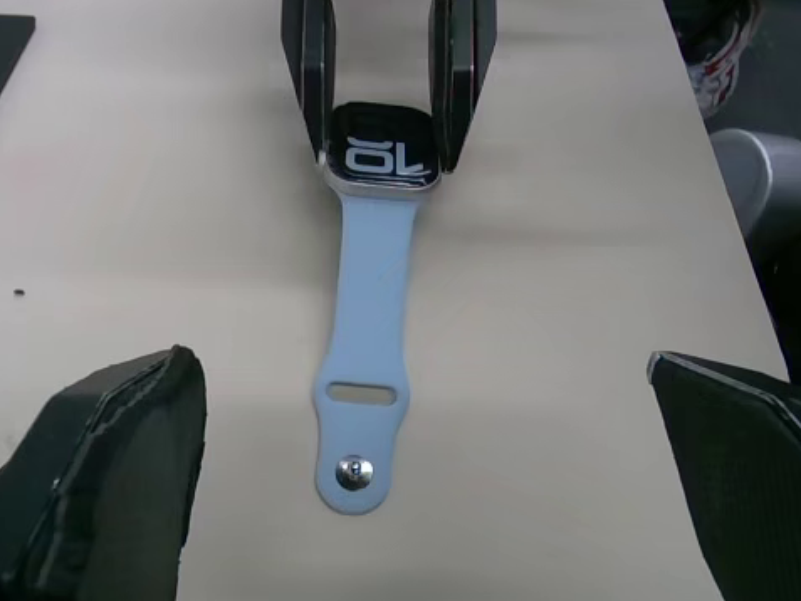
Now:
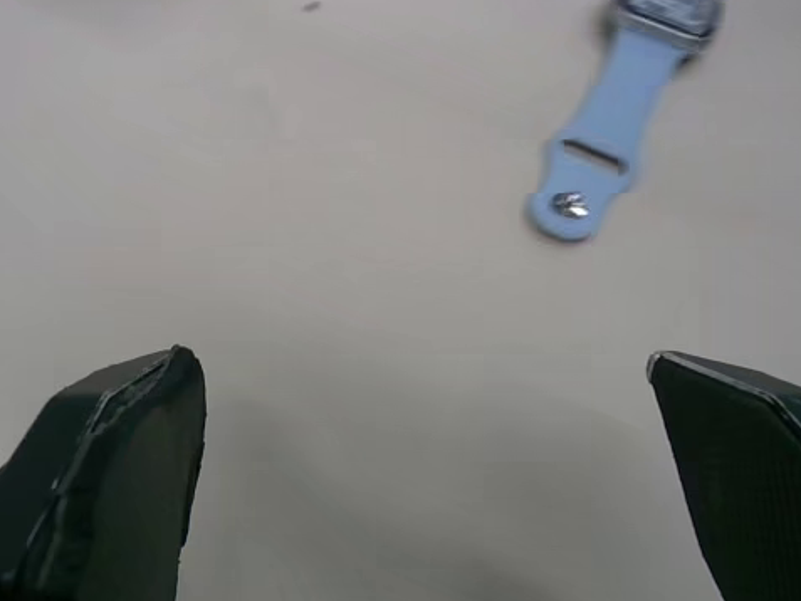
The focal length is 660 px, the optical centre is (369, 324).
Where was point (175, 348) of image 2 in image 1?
on the gripper
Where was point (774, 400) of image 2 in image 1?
on the gripper
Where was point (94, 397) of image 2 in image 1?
on the gripper
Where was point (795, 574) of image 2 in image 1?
on the gripper
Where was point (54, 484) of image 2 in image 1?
on the gripper
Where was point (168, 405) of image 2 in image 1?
on the gripper
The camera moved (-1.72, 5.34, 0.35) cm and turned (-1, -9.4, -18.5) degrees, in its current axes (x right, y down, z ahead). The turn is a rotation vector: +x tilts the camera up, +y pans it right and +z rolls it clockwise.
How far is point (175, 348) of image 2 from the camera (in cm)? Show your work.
Match in image 1: it moves with the camera, so can't triangulate
Depth by eye ≈ 9.3 cm
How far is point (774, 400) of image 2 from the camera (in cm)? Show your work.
Match in image 1: it moves with the camera, so can't triangulate
Depth by eye ≈ 7.0 cm
